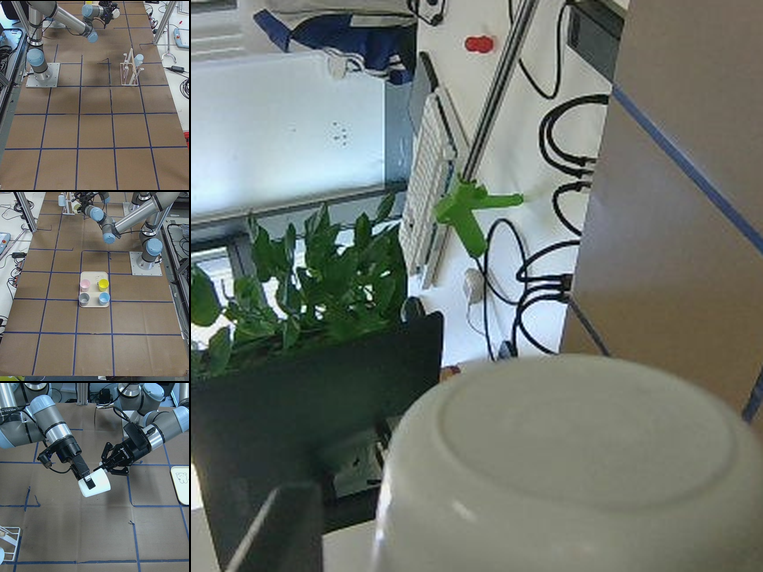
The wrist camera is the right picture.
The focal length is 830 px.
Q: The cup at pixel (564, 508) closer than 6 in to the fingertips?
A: yes
